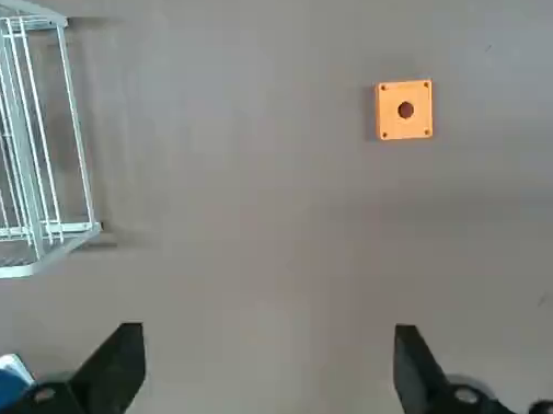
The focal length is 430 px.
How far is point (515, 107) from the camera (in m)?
0.602
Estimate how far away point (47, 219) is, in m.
0.618
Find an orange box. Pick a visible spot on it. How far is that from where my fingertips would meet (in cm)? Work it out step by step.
Where the fingertips would meet: at (271, 331), depth: about 15.6 cm
Orange box: at (403, 102), depth: about 57.9 cm
Forward = object depth - fingertip depth = 57.9 - 15.6 = 42.3 cm
Right of the fingertips: about 15.7 cm
Down from the fingertips: about -17.5 cm
Distance = sqrt(forward^2 + right^2 + down^2) = sqrt(42.3^2 + 15.7^2 + (-17.5)^2) = 48.4 cm
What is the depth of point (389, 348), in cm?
68.1
